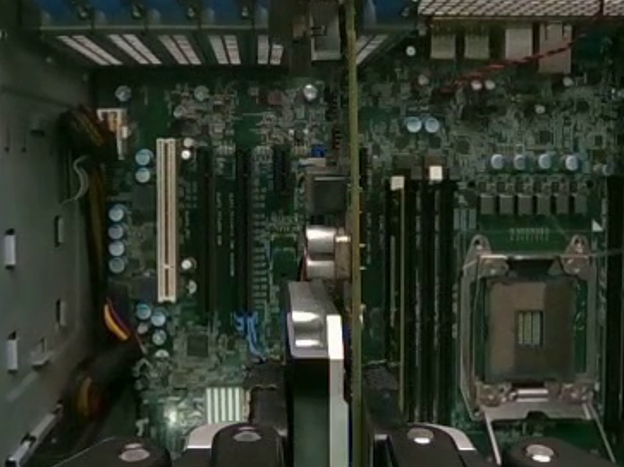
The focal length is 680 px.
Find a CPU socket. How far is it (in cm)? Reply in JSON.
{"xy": [526, 301], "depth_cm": 36.9}
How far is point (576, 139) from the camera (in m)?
0.370
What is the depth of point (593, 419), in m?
0.367
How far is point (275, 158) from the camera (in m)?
0.363
